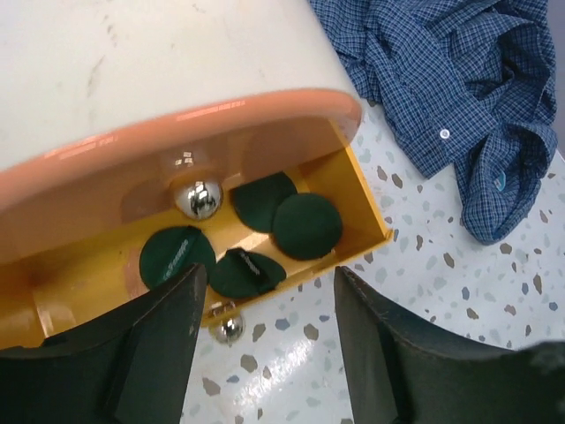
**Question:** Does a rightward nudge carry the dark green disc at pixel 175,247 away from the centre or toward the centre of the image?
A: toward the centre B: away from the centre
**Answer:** A

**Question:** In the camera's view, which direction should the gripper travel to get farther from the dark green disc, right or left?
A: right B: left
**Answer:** A

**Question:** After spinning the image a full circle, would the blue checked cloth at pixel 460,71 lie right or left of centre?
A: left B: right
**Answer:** B

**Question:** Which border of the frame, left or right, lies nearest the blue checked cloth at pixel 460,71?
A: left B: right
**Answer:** B

